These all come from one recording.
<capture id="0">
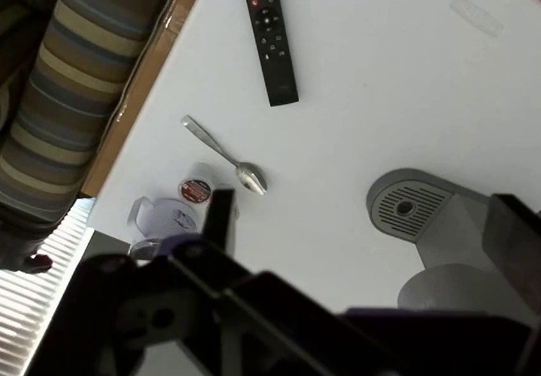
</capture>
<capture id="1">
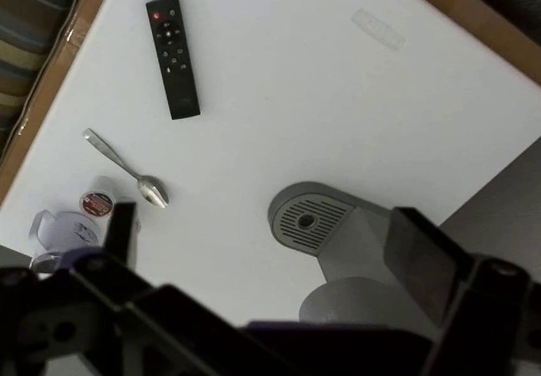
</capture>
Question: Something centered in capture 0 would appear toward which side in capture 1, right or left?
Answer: left

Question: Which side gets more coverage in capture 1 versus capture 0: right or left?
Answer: right

